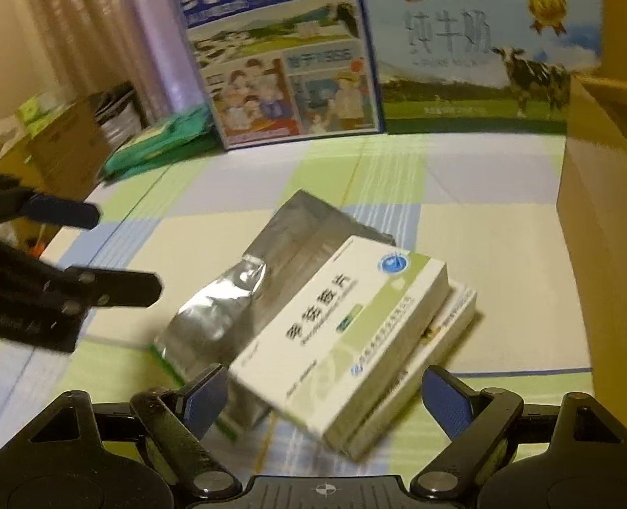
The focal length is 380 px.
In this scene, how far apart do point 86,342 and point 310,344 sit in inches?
9.56

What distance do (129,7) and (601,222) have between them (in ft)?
5.369

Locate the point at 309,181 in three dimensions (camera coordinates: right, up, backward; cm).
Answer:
(-0.4, 7.9, -41.1)

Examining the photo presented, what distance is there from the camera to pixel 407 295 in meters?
0.202

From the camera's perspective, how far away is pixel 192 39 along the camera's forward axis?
0.405 metres

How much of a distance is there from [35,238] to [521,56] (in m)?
1.285

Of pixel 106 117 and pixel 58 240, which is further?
pixel 106 117

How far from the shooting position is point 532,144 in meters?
0.381

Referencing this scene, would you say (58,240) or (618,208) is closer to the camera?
(618,208)

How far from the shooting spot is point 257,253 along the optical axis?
0.791ft

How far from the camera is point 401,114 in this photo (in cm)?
42.9

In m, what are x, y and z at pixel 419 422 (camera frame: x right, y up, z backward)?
(0.061, -0.096, -0.200)

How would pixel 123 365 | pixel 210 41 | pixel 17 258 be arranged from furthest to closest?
pixel 210 41 > pixel 123 365 > pixel 17 258

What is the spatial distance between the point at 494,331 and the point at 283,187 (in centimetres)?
26.8

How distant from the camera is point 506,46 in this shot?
1.096 feet

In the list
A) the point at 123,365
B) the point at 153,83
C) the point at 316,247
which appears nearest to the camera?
the point at 316,247

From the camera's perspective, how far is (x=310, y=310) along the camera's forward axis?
0.215 metres

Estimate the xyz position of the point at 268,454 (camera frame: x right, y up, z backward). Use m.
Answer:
(-0.028, -0.119, -0.205)

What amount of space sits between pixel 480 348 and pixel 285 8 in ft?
1.283

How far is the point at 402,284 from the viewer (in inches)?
8.23

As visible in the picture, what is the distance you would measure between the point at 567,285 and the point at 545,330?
1.86 inches

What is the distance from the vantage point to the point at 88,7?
3.867ft

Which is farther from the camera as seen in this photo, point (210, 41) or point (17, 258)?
point (210, 41)
